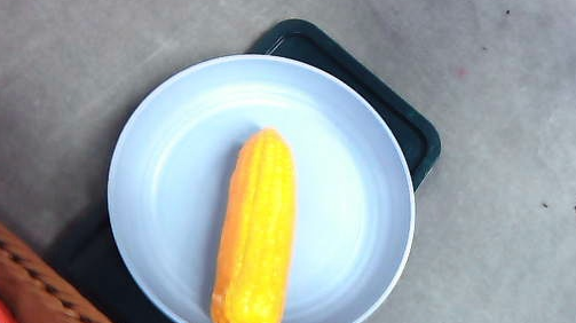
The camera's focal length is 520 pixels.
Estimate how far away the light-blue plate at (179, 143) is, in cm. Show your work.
Actual span ~ 20.1 cm
Edge pixels: (119, 251), (401, 153)
Span in the image = sqrt((401 - 119)**2 + (251 - 153)**2) = 299 px
Depth = focal length * actual span / span in the image = 520 * 20.1 / 299 = 35.0 cm
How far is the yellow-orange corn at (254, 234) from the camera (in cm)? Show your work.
Actual span ~ 4.4 cm
Edge pixels: (222, 230), (293, 240)
Span in the image = sqrt((293 - 222)**2 + (240 - 230)**2) = 72 px
Depth = focal length * actual span / span in the image = 520 * 4.4 / 72 = 31.8 cm
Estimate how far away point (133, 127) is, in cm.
33.1
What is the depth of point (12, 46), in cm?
35.6
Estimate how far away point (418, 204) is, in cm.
41.2
